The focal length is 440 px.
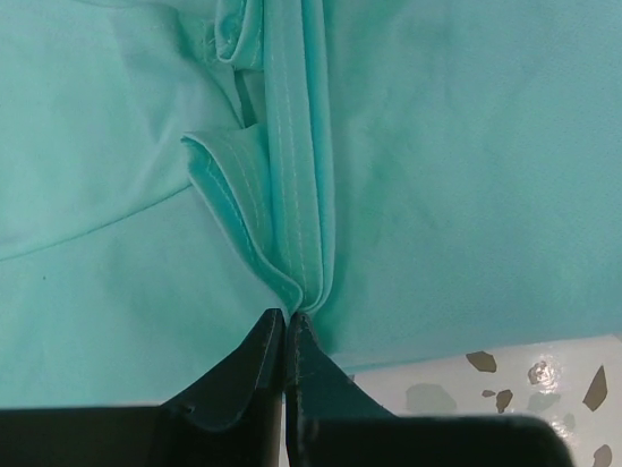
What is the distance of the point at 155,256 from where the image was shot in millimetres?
195

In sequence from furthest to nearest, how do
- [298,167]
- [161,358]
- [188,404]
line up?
1. [161,358]
2. [298,167]
3. [188,404]

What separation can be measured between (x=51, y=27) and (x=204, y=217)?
11.4cm

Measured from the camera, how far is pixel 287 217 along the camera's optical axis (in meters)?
0.163

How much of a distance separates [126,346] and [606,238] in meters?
0.207

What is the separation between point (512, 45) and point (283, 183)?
0.102 metres

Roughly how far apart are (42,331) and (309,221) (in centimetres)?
14.0

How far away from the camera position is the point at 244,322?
0.185 m

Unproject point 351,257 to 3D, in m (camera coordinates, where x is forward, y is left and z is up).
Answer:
(0.178, -0.016, -0.010)

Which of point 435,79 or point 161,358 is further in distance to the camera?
point 161,358

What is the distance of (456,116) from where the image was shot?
0.174 meters

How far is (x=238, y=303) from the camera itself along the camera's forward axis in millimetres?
185

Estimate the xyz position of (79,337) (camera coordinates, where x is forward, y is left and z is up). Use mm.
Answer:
(202, 107, -48)

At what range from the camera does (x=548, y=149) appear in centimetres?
17.2

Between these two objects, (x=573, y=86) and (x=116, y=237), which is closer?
(x=573, y=86)

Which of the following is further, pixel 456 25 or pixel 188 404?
pixel 456 25

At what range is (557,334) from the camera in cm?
17.6

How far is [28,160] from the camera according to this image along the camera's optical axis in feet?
0.664

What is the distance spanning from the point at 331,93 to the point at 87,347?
157mm

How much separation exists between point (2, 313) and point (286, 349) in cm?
16.7

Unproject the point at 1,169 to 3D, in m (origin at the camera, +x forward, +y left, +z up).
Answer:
(0.204, 0.143, 0.030)

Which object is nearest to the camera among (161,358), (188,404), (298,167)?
(188,404)

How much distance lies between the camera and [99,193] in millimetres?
197
